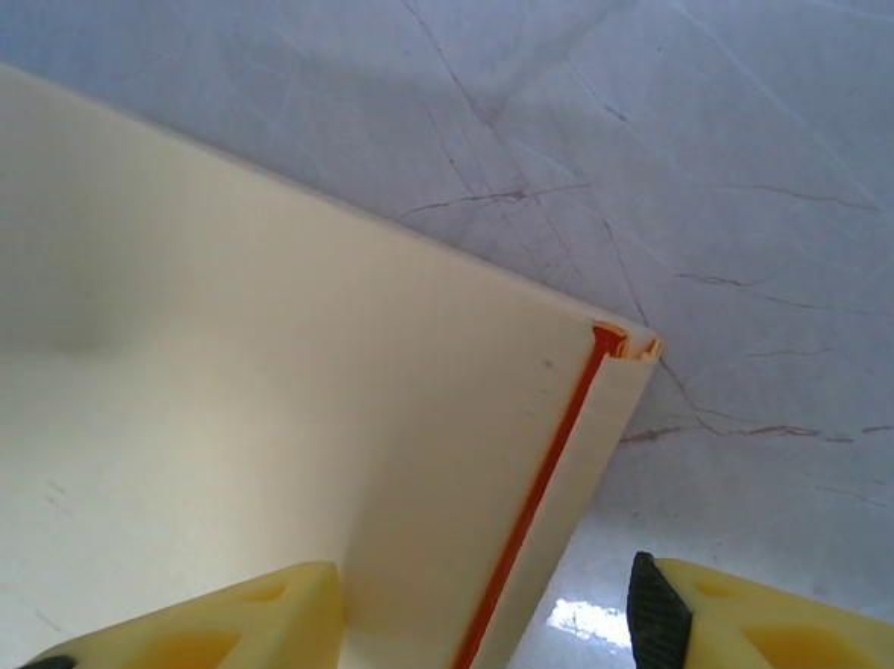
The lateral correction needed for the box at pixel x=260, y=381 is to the left.
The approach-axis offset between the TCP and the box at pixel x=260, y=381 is 5 cm.
